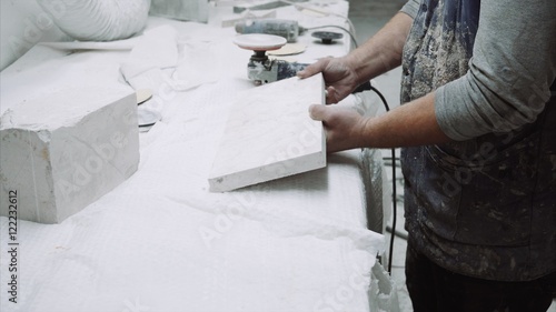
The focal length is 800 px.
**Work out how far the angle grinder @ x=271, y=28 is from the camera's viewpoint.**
316.5 cm

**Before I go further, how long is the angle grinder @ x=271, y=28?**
27.0 cm

